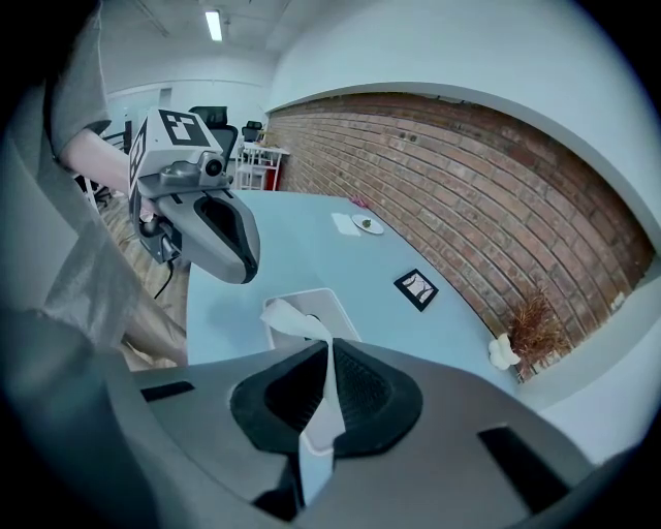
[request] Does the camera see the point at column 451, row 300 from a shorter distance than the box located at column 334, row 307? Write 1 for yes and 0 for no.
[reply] 0
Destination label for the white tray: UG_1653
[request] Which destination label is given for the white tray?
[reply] UG_1653
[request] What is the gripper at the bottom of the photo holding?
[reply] A thin white strip, like tissue or cloth
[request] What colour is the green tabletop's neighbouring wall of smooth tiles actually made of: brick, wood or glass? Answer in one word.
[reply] Brick
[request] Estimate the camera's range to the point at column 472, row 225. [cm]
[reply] 46.7
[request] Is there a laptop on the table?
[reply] No, there's no laptop.
